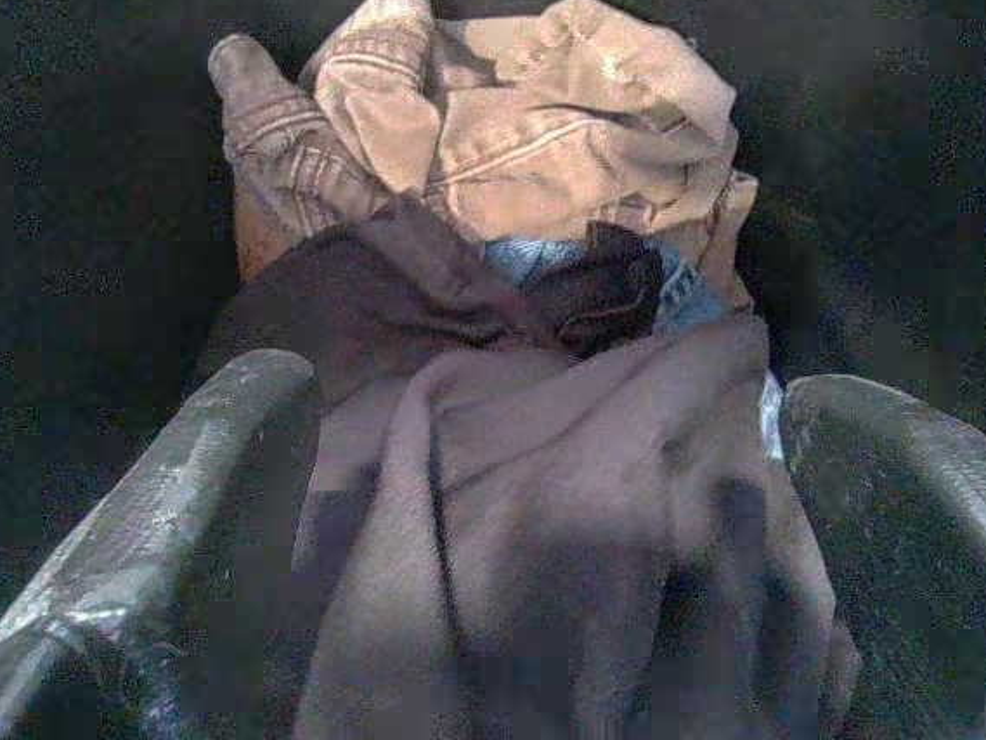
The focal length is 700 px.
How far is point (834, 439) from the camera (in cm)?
9.0
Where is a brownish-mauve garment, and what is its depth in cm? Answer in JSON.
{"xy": [567, 116], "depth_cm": 22.3}
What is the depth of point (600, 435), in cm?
15.5
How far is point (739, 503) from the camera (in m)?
0.151
